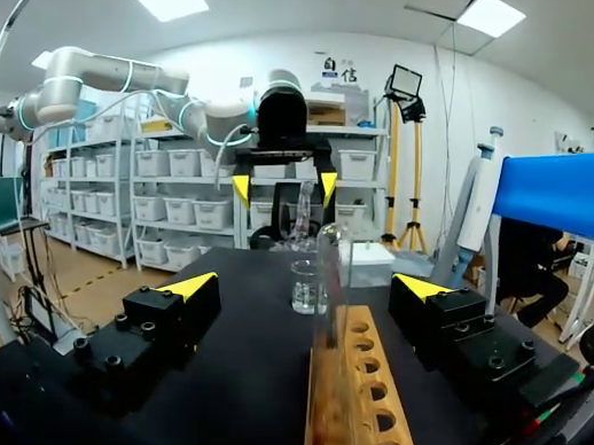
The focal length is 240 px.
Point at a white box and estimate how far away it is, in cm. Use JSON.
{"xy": [359, 162], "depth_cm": 181.8}
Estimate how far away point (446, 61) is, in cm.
220.6
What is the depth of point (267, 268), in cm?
58.6
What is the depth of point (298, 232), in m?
1.612
